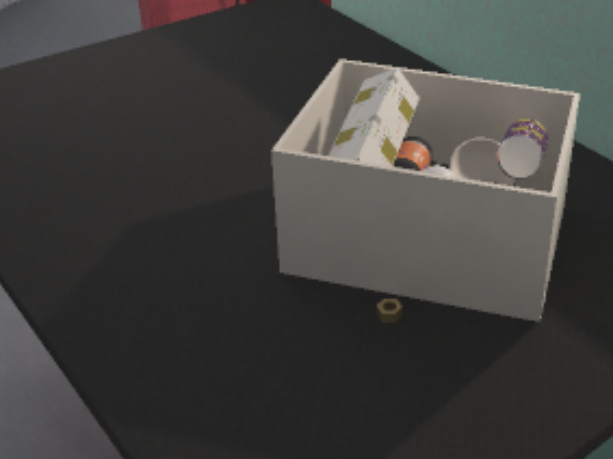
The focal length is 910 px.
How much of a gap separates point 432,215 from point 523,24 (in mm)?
771

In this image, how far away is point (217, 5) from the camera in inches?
104.30

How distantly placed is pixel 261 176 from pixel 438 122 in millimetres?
336

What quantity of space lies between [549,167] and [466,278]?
11.92 inches

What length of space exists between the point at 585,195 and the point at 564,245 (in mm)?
154

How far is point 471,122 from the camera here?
1472 millimetres

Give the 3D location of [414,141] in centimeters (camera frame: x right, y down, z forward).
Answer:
(16.3, -13.3, 136.3)

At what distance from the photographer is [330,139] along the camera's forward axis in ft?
4.93

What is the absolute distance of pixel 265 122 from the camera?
5.824 feet

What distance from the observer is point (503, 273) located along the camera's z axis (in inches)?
49.69

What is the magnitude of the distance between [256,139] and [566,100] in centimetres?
60.6

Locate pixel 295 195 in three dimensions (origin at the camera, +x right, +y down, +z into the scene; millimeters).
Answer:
(-15, -48, 1310)

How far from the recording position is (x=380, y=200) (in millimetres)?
1262

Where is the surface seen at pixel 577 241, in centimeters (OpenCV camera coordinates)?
(43.7, 2.1, 143.4)

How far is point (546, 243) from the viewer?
1.21 metres

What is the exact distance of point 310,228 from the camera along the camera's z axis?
1336 millimetres

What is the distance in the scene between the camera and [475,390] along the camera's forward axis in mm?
1195
